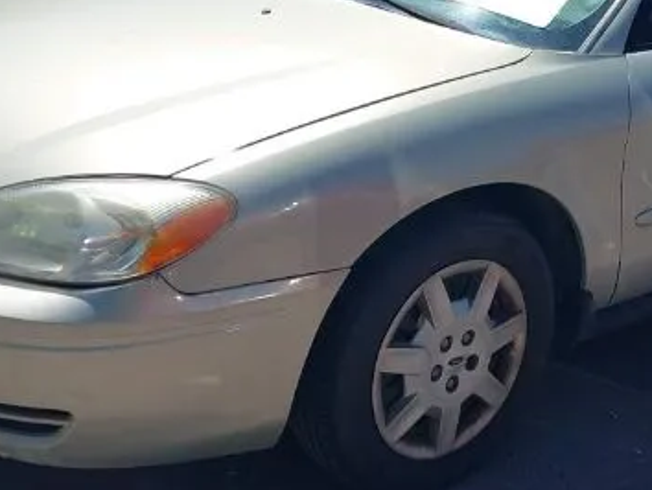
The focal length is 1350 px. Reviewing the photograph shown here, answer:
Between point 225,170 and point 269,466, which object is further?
point 269,466

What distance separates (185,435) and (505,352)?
87 cm

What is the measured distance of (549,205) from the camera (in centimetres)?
325

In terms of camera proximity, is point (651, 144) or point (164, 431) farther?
point (651, 144)

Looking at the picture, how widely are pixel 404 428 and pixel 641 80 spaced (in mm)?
1062

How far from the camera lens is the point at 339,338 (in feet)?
9.49

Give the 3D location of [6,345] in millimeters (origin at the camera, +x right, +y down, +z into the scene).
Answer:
(-603, 188, 2619)

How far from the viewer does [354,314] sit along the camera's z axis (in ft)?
9.46

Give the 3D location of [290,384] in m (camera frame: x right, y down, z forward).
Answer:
(-0.07, 0.29, 2.87)

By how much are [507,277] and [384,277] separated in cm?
41

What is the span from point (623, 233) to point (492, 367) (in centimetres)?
50

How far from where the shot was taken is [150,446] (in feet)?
9.20

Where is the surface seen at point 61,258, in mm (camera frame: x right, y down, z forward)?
(-509, 25, 2656)

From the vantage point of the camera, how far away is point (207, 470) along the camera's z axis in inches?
131

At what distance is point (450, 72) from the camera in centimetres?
309

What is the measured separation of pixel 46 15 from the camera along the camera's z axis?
3445mm

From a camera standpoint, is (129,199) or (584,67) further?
(584,67)

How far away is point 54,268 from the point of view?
2.65m

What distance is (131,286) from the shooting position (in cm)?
262

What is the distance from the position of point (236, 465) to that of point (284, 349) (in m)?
0.65

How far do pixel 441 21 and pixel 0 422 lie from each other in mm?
1430
